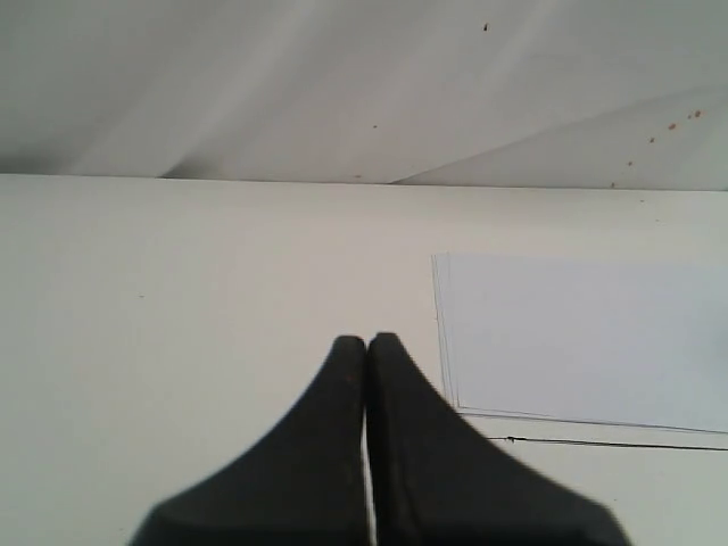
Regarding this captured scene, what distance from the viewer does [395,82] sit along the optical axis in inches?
24.12

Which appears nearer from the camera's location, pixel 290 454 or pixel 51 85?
pixel 290 454

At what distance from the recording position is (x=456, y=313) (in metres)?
0.471

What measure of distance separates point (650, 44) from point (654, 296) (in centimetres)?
27.7

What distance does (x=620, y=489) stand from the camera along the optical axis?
1.083ft

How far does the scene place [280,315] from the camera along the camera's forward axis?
461 millimetres

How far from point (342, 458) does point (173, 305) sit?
0.430 m

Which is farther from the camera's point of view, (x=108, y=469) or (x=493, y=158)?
(x=493, y=158)

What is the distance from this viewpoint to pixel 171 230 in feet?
1.903

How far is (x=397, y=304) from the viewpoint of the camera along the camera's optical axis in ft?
1.572

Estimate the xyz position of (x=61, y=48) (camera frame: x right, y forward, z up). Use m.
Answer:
(-0.308, 0.581, 0.205)

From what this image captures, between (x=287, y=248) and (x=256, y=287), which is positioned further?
(x=287, y=248)

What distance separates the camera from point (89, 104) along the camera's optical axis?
0.619 m

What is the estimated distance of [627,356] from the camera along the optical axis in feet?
1.408

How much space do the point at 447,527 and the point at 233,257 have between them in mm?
503

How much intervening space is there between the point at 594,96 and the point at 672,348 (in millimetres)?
313

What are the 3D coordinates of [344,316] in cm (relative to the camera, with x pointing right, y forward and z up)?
(-1.5, 46.1, -5.7)

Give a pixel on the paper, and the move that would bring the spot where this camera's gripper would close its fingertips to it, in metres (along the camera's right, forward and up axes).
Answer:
(580, 334), offset (0.173, 0.330, -0.038)
